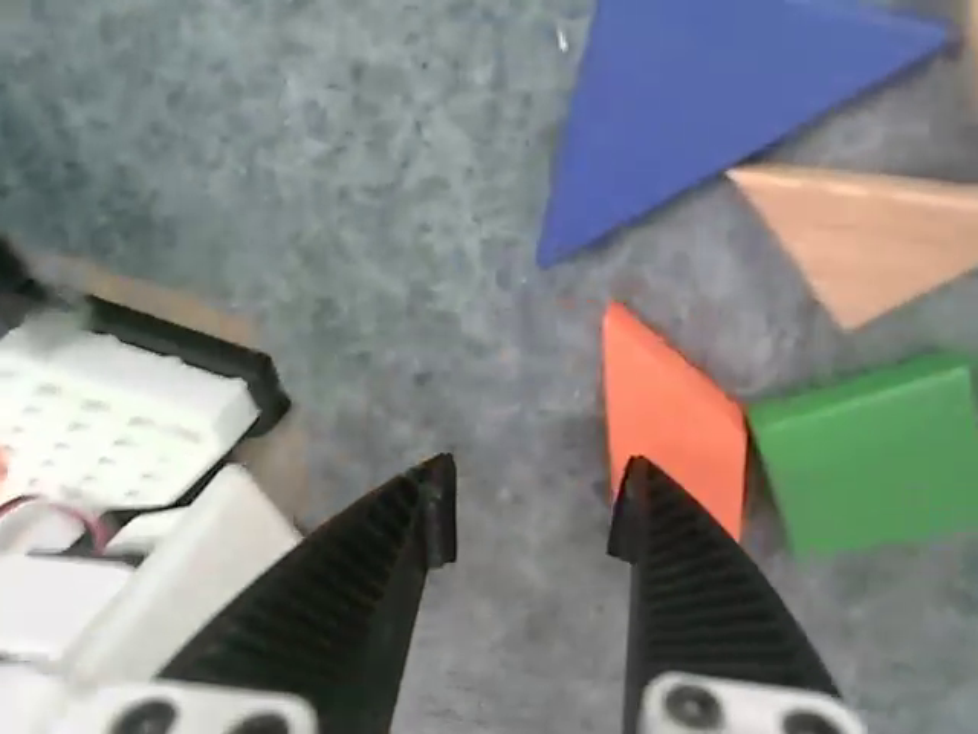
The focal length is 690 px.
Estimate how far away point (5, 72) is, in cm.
12.5
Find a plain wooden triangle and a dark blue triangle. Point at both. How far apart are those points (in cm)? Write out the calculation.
Plain wooden triangle: at (856, 236), depth ≈ 10.4 cm
Dark blue triangle: at (720, 90), depth ≈ 9.6 cm
Offset across the image ≈ 3.0 cm
Depth offset = 10.4 − 9.6 = 0.8 cm
Distance = √(offset across the image² + depth offset²) = √(3.0² + 0.8²) = 3.1 cm
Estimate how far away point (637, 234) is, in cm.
11.9
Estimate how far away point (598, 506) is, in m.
0.152
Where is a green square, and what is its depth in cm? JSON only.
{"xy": [865, 450], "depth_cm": 12.3}
